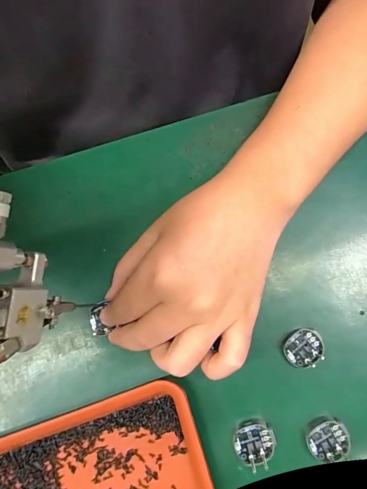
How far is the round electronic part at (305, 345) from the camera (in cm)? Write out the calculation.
Edges: (281, 348), (324, 348)
True span ~ 3.2 cm
Span in pixels = 324 - 281 = 43 px
Focal length ~ 330 px
Distance = focal length * true span / span in pixels = 330 * 3.2 / 43 = 24.6 cm
